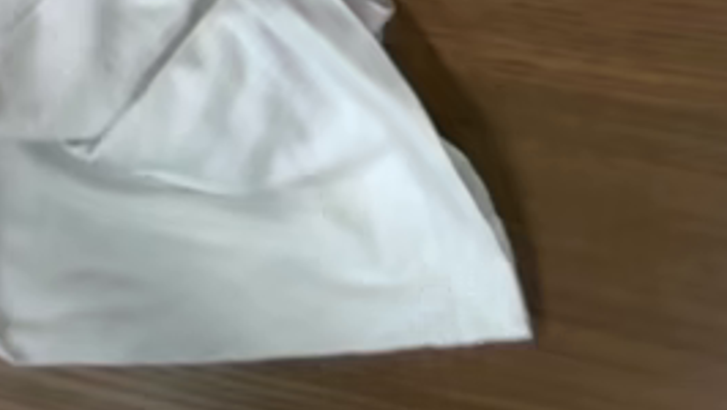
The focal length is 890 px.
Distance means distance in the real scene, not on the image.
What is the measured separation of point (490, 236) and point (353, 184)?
1.98 inches

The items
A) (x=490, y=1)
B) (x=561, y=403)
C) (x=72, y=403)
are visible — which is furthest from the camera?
(x=72, y=403)

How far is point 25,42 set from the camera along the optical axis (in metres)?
0.32

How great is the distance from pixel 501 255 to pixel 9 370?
0.701ft

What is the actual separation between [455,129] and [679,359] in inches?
4.48

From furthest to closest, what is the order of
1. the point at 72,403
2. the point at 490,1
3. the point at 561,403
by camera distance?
the point at 72,403
the point at 561,403
the point at 490,1

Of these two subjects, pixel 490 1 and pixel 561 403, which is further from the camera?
pixel 561 403

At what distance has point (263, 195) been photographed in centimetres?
32.7

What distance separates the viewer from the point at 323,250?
0.33 m

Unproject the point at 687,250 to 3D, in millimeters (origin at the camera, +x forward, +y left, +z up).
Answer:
(314, -111, -15)

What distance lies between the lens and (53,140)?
324 mm

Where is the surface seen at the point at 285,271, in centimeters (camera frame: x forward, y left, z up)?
(33.5, 3.0, -2.5)

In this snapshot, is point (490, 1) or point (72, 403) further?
point (72, 403)

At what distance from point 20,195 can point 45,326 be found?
2.20 inches

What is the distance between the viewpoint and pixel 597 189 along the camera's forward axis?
31.2 centimetres

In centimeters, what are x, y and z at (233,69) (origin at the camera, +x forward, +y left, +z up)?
(30.9, 4.6, 4.8)

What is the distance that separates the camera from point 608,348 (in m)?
0.33

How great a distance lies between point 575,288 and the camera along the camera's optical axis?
324 mm

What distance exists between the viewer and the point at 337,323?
0.34 meters

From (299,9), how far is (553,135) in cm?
9.8

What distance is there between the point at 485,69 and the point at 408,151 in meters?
0.04

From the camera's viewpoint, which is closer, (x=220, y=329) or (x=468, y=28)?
(x=468, y=28)

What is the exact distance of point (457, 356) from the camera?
0.34 metres
